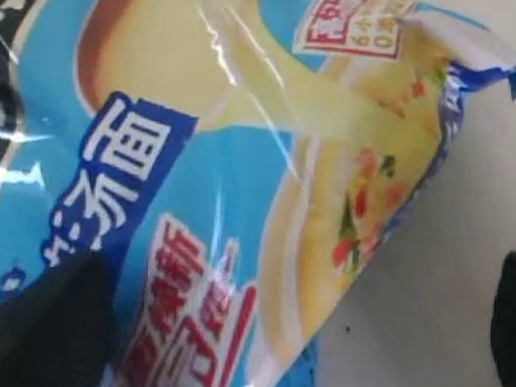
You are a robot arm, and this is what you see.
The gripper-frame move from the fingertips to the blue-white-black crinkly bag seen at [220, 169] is 0.01m left, 0.03m up and 0.00m back.
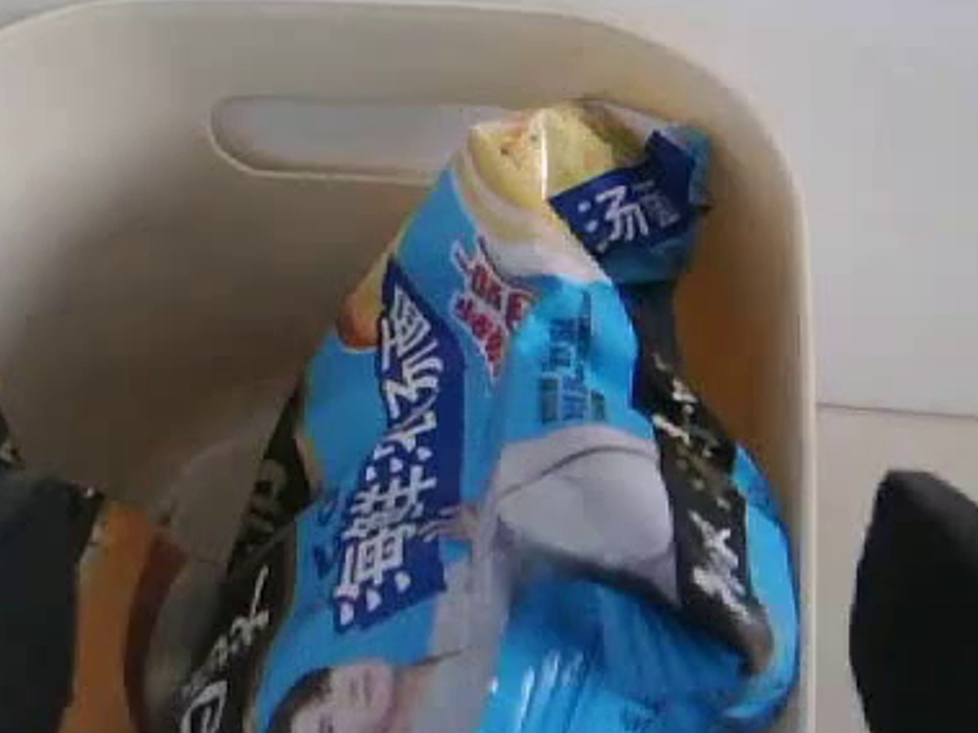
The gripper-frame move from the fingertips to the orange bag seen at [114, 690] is 0.06m left, 0.09m down and 0.09m forward.
